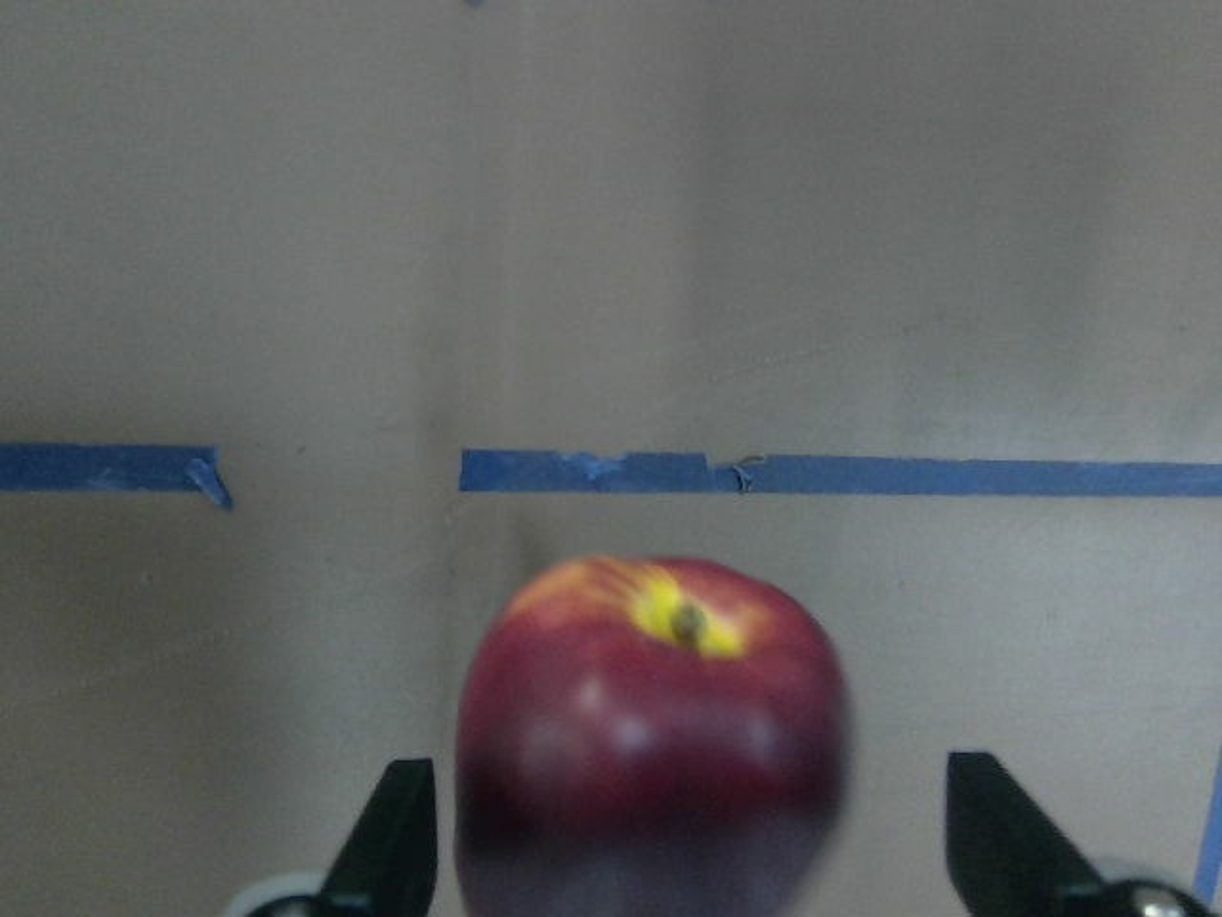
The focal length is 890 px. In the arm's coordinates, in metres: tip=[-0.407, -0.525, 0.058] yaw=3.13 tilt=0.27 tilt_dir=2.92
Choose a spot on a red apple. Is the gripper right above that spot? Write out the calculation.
Red apple: pixel (655, 721)
Spot straight below the gripper: (636, 706)
Error right in the image ~ 0.004 m
Error up in the image ~ -0.004 m
Image right, in the arm's axes = (cos(yaw), sin(yaw)) = (cos(3.13), sin(3.13)) = (-1.000, 0.012)
Image up, in the arm's axes = (-sin(yaw), cos(yaw)) = (-0.012, -1.000)
Move = error right * image right + error up * image up = 0.004 * (-1.000, 0.012) + (-0.004) * (-0.012, -1.000) = (-0.004, 0.004) m
Goal = tip + move = (-0.407, -0.525) + (-0.004, 0.004) = (-0.411, -0.521) m
Length of the move = sqrt((-0.004)**2 + 0.004**2) = 0.006 m
Lined up (within 0.02 m)? 0.006 < 0.02, so yes
